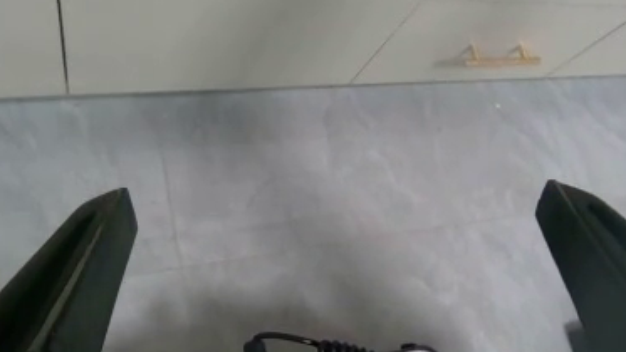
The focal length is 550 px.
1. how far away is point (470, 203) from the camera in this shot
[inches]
39.0 in
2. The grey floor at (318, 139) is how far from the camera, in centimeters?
90.6 cm
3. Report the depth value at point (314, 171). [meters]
0.890 m
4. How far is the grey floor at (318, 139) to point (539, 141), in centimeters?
47.5 cm
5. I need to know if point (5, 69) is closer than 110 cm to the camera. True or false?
True
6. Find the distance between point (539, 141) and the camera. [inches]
43.1 in
